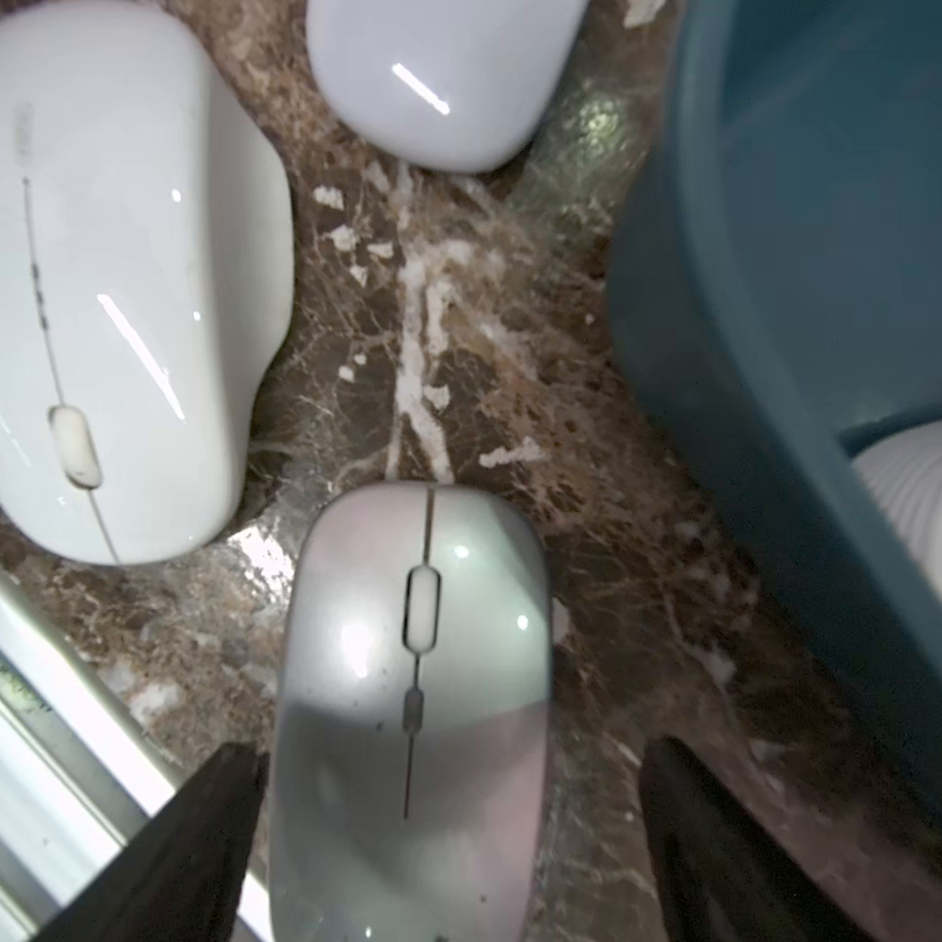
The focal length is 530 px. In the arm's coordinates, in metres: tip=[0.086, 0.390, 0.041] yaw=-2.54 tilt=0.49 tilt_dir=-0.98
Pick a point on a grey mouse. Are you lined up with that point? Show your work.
Grey mouse: pixel (410, 740)
Going straight down, the gripper lands at: (447, 749)
Error right in the image ≈ -0.007 m
Error up in the image ≈ 0.001 m
Image right, in the arm's axes = (cos(yaw), sin(yaw)) = (cos(-2.54), sin(-2.54)) = (-0.824, -0.566)
Image up, in the arm's axes = (-sin(yaw), cos(yaw)) = (0.566, -0.824)
Move = error right × image right + error up × image up = -0.007 × (-0.824, -0.566) + 0.001 × (0.566, -0.824) = (0.006, 0.003) m
Goal = tip + move = (0.086, 0.390) + (0.006, 0.003) = (0.092, 0.393) m
Distance to move = √(0.006² + 0.003²) = 0.007 m
Lined up (within 0.02 m)? 0.007 < 0.02, so yes
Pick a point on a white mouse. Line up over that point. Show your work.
White mouse: pixel (107, 207)
Going straight down, the gripper lands at: (447, 749)
Error right in the image ≈ -0.063 m
Error up in the image ≈ 0.094 m
Image right, in the arm's axes = (cos(yaw), sin(yaw)) = (cos(-2.54), sin(-2.54)) = (-0.824, -0.566)
Image up, in the arm's axes = (-sin(yaw), cos(yaw)) = (0.566, -0.824)
Move = error right × image right + error up × image up = -0.063 × (-0.824, -0.566) + 0.094 × (0.566, -0.824) = (0.105, -0.042) m
Goal = tip + move = (0.086, 0.390) + (0.105, -0.042) = (0.191, 0.348) m
Distance to move = √(0.105² + (-0.042)²) = 0.113 m
Lined up before moving (within 0.02 m)? 0.113 ≥ 0.02, so no
